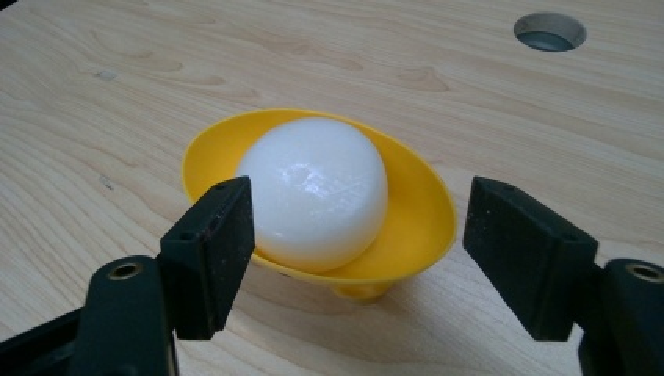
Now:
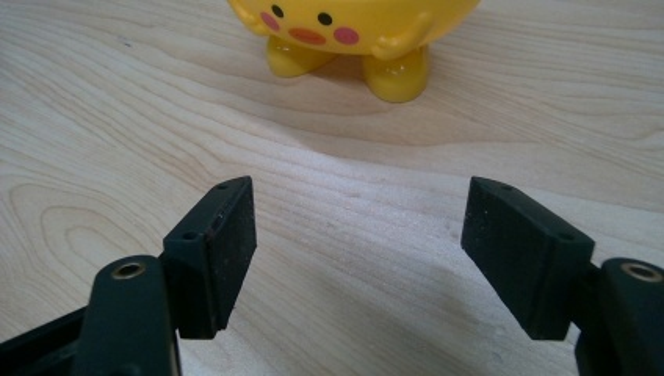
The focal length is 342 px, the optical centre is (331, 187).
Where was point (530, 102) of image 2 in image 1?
[485, 318]
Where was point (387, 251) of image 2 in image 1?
out of view
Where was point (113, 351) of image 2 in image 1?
on the gripper
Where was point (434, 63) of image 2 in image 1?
hidden
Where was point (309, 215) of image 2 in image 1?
out of view
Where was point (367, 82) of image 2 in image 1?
hidden
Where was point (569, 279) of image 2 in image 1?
on the gripper
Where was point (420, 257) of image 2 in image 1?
out of view
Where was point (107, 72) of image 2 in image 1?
[87, 221]
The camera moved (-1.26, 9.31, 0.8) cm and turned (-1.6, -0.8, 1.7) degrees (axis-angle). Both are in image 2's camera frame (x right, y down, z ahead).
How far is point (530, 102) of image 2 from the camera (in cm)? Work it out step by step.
In image 1: (485, 318)
Lens distortion: small
Corrected for the turn = (485, 318) rotated by (1.6, 0.8, -1.7) degrees = (493, 303)
Shift in y = 303 − 102 = 201 px
Pixels from centre = 303 − 187 = 116 px
Depth = (focal length × move down − pixels from centre × move ahead) ÷ shift = (342 × 9.31 − 116 × 0.8) ÷ 201 = (3184.02 − 92.8) ÷ 201 = 3091.22 ÷ 201 = 15.4 cm
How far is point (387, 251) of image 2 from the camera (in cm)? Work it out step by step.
In image 1: out of view, so can't triangulate
Estimated depth ≈ 12.8 cm
